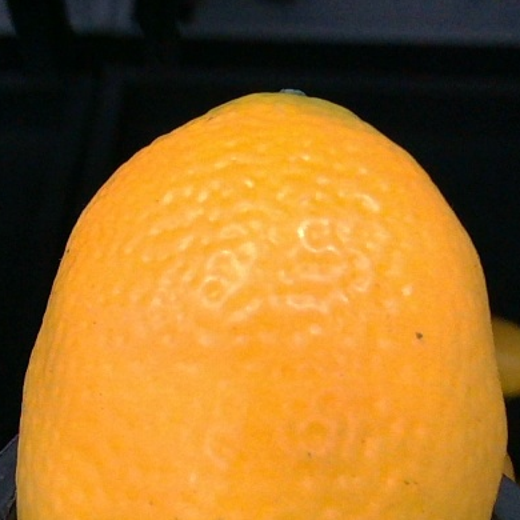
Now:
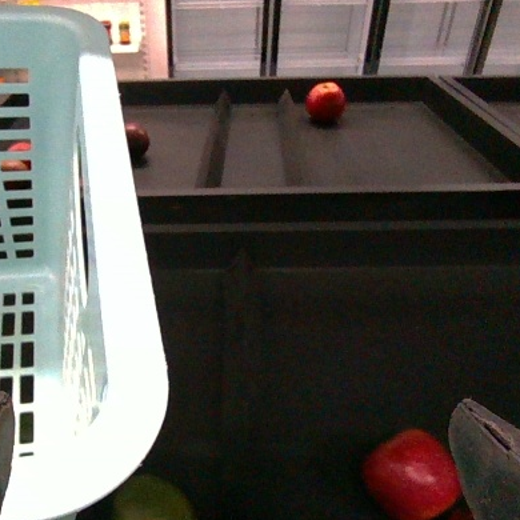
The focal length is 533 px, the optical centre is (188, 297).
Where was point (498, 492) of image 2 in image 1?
on the gripper
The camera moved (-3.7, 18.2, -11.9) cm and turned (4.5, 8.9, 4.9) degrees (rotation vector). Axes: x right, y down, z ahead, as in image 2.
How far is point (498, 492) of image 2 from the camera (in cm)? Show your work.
Match in image 1: it moves with the camera, so can't triangulate
Depth by eye ≈ 8.6 cm
